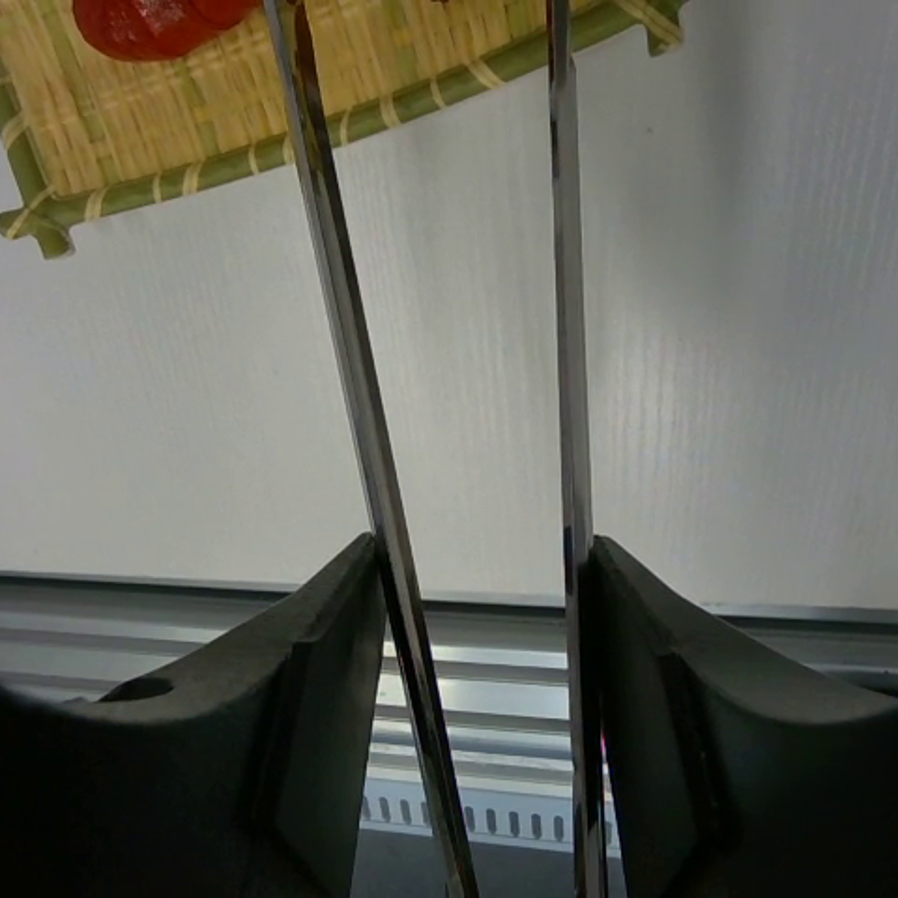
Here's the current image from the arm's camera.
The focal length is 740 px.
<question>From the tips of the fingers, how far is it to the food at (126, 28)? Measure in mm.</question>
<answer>173 millimeters</answer>
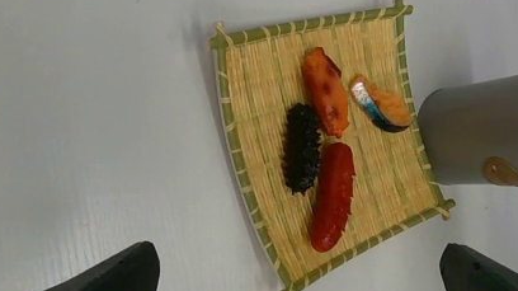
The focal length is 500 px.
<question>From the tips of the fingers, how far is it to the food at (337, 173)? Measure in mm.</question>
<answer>272 millimeters</answer>
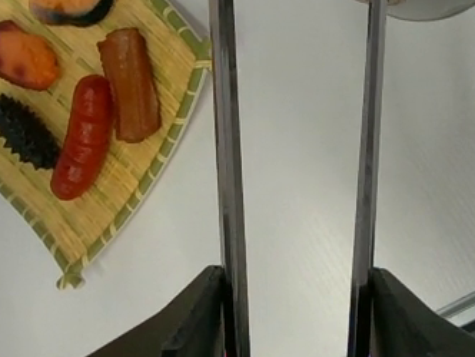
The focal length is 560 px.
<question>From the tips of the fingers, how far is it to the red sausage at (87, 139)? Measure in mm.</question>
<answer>287 millimeters</answer>
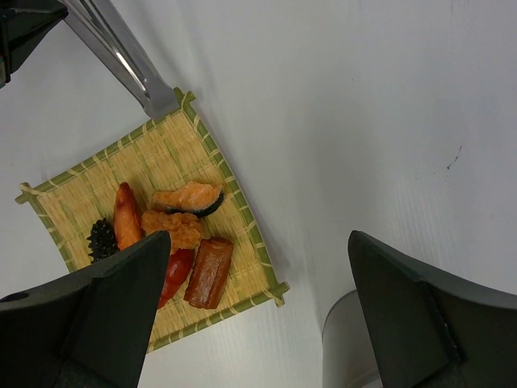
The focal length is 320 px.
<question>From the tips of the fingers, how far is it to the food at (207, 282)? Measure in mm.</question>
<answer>170 millimeters</answer>
